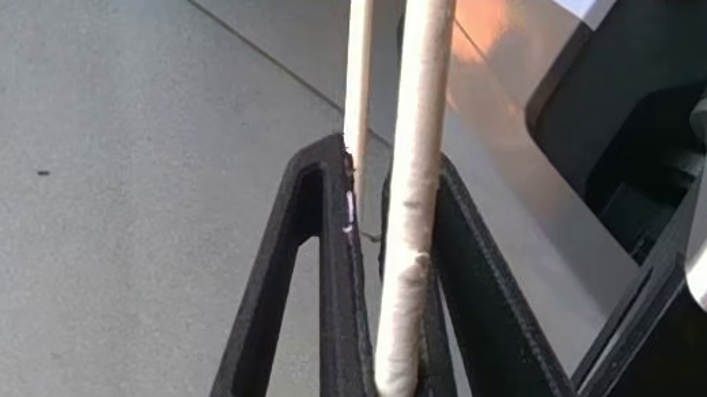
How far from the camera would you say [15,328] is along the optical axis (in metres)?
0.792

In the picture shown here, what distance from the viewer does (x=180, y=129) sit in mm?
789

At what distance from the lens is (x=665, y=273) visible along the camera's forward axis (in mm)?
382

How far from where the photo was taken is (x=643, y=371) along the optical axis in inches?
14.08

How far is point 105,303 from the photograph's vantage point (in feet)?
2.607

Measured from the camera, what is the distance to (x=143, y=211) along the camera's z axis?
0.792 metres

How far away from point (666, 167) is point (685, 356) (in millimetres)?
263

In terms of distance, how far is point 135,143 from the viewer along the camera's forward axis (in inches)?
31.04

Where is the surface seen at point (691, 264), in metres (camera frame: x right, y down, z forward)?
(0.132, 0.026, 0.359)

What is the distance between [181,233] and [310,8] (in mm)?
232

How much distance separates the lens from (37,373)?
0.795 m

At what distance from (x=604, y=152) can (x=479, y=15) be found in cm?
11.3

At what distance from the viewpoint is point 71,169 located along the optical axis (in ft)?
2.581

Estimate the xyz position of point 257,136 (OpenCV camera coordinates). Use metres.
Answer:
(-0.088, -0.055, 0.792)

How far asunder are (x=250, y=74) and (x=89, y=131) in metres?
0.155

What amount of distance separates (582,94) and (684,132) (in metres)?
0.085

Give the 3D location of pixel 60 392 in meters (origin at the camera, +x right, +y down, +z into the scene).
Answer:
(-0.270, 0.178, 0.797)
